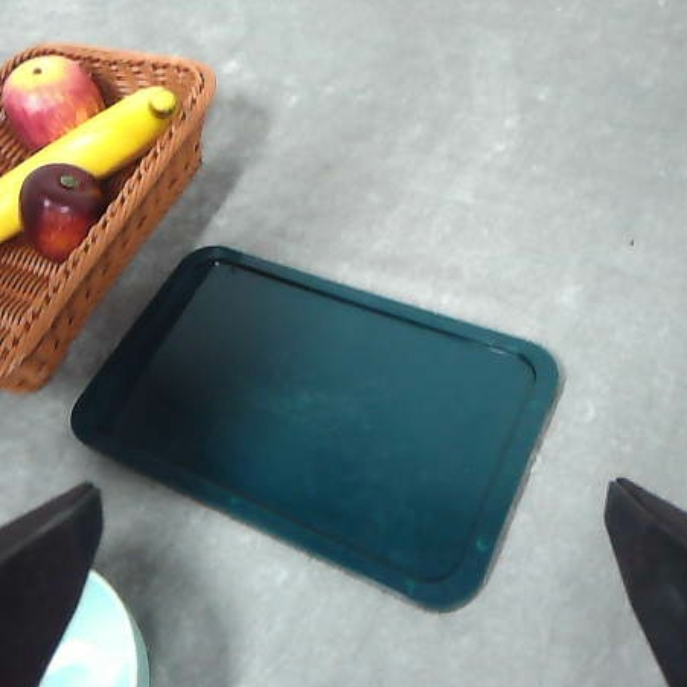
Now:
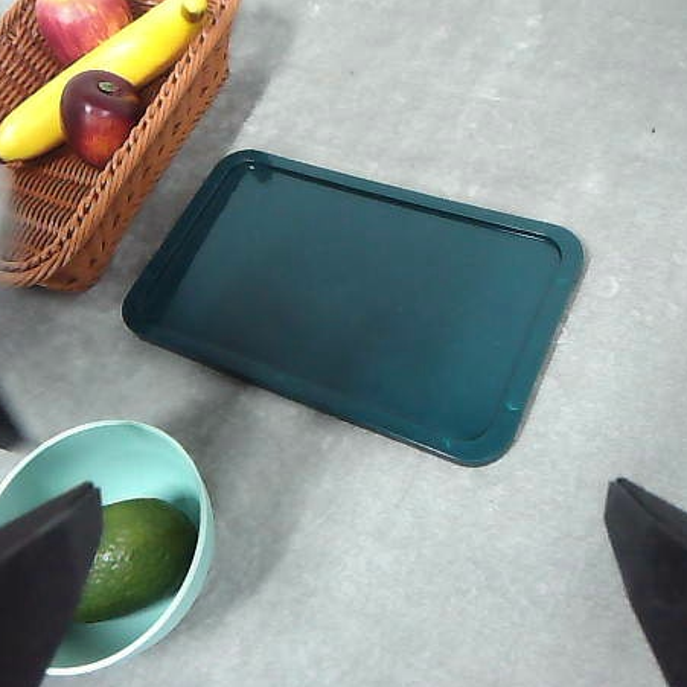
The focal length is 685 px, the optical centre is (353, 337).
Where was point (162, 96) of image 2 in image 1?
[125, 193]
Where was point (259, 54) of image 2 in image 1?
[234, 143]
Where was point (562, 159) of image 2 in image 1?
[538, 268]
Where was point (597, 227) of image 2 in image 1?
[573, 345]
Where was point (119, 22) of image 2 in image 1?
[88, 110]
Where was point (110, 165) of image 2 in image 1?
[65, 265]
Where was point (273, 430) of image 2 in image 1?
[224, 560]
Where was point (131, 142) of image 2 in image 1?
[90, 242]
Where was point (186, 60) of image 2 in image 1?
[153, 155]
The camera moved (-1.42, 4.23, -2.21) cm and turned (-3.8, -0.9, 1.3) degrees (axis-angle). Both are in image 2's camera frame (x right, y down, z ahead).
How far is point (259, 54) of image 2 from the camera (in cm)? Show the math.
Same point in image 1: (234, 143)
Lens distortion: small
With the camera's turn undone = (234, 143) rotated by (3.8, 0.9, -1.3) degrees = (238, 96)
Parallax in y = 96 - 54 = 42 px
Pixels from centre = 96 - 337 = -241 px
Depth = (focal length × move down - pixels from centre × move ahead) / parallax = (685 × 4.23 - (-241) × (-2.21)) / 42 = (2897.55 - 532.61) / 42 = 2364.94 / 42 = 56.3 cm
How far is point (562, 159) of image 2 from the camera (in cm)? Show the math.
Same point in image 1: (538, 268)
Lens distortion: small
With the camera's turn undone = (538, 268) rotated by (3.8, 0.9, -1.3) degrees = (549, 217)
Parallax in y = 217 - 159 = 58 px
Pixels from centre = 217 - 337 = -120 px
Depth = (focal length × move down - pixels from centre × move ahead) / parallax = (685 × 4.23 - (-120) × (-2.21)) / 58 = (2897.55 - 265.2) / 58 = 2632.35 / 58 = 45.4 cm
